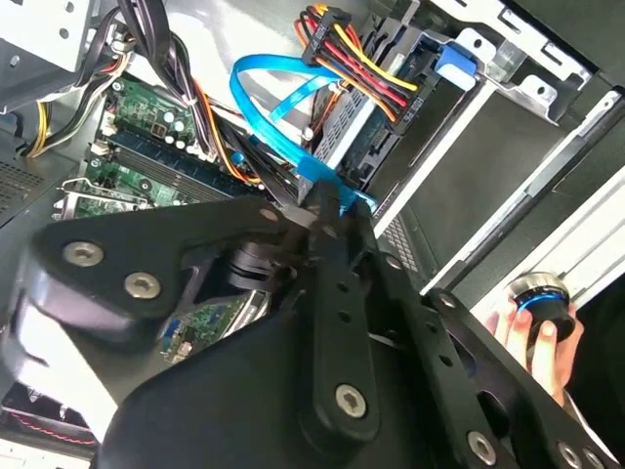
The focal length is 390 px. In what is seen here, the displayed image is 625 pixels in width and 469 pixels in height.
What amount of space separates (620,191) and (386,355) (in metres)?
0.404

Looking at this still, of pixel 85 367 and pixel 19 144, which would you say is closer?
pixel 85 367

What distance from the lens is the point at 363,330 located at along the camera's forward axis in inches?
3.14

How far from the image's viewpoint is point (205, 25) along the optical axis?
288 mm

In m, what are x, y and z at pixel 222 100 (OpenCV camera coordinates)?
(-0.072, -0.108, 0.316)

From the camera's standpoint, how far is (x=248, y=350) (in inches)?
2.82

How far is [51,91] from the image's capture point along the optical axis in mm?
205

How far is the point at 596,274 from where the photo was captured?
1.387 feet

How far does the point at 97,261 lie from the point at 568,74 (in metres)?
0.174

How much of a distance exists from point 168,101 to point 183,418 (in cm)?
29.5

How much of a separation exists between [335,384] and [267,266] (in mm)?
49

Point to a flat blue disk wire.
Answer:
(264, 118)

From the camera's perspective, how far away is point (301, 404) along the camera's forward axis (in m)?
0.063

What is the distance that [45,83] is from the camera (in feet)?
0.659

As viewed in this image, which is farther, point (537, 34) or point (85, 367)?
point (537, 34)

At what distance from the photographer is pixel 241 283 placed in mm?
106

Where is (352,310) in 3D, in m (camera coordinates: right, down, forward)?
(0.009, 0.017, 0.084)

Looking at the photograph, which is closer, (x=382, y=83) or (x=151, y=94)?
(x=382, y=83)
